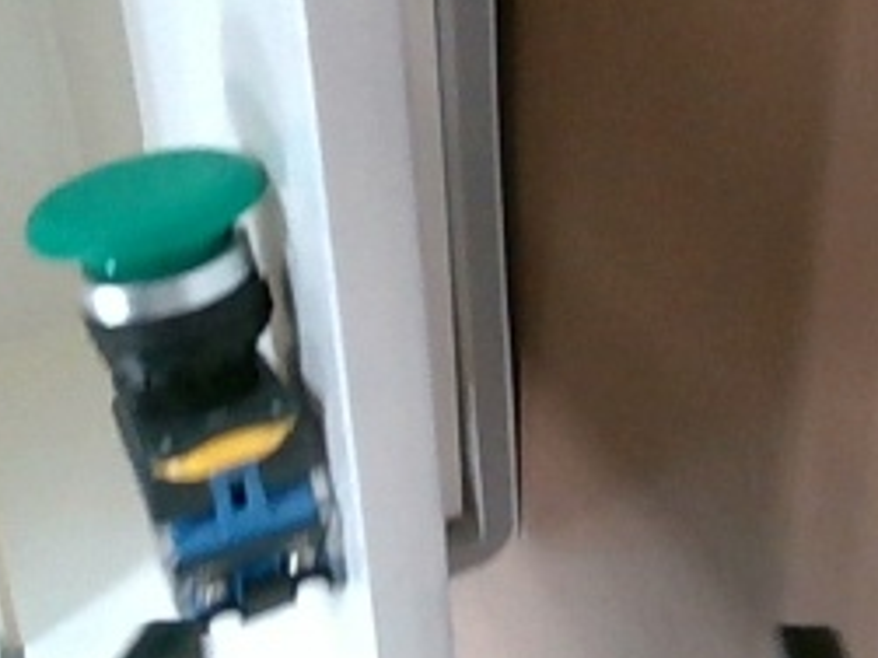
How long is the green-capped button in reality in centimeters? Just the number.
3.5
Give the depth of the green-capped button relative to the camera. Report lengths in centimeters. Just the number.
19.9
